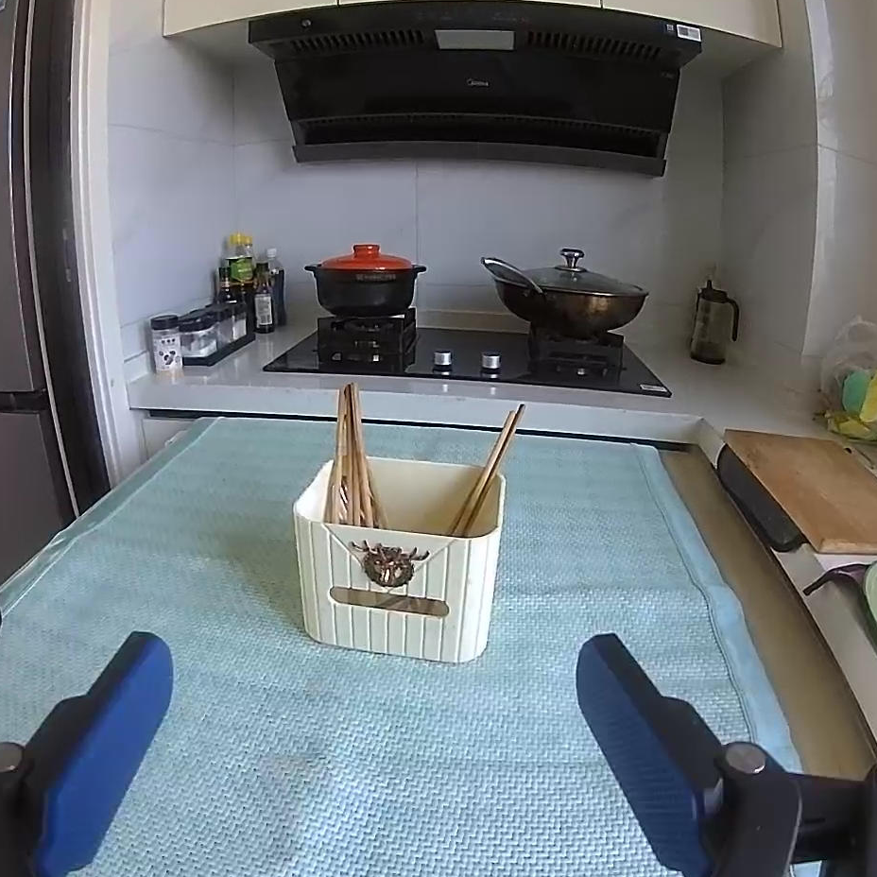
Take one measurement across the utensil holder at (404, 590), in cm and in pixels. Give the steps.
Real span ~ 15.5 cm
Edges: (297, 545), (495, 567)
Span in the image = sqrt((495 - 297)**2 + (567 - 545)**2) = 199 px
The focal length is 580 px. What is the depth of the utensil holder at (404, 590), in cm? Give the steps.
Distance from the camera = focal length * real span / span in the image = 580 * 15.5 / 199 = 45.2 cm
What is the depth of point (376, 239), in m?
1.39
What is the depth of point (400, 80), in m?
1.06
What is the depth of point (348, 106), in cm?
112.8
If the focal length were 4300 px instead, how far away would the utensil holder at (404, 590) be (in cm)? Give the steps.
Distance from the camera = focal length * real span / span in the image = 4300 * 15.5 / 199 = 334.9 cm
